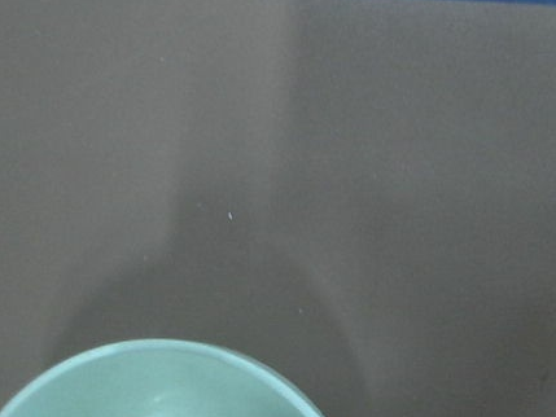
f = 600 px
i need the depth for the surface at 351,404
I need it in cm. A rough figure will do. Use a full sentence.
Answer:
The distance from the camera to the surface at 351,404 is 24 cm.
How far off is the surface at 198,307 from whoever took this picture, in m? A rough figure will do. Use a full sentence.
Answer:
The z-distance from the camera to the surface at 198,307 is 0.25 m.
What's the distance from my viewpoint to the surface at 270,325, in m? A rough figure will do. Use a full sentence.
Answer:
The surface at 270,325 appears at a camera distance of 0.24 m.
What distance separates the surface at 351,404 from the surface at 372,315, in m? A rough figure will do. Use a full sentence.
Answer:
The real-world distance between the surface at 351,404 and the surface at 372,315 is approximately 0.04 m.
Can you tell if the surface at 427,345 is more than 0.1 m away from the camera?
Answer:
Yes
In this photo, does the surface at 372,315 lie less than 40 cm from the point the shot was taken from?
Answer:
Yes
